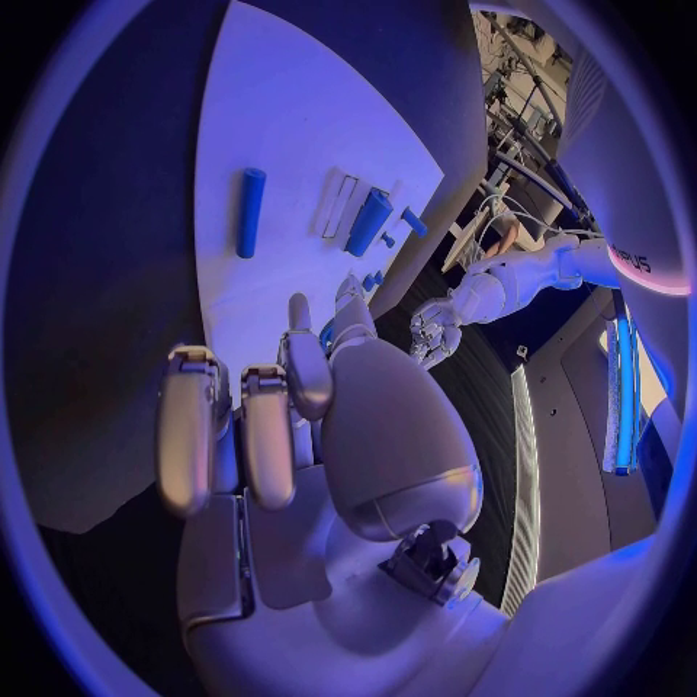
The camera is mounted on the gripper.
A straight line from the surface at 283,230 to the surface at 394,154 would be 6 in long.
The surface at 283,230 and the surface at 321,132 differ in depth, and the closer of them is the surface at 321,132.
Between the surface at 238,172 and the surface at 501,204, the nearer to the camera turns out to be the surface at 238,172.
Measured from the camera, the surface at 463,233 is 53 in away.
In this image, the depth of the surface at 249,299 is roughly 7 in.
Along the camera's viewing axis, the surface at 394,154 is 7 in out.
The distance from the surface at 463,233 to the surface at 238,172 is 70 in.
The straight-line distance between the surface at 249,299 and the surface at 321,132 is 5 in.
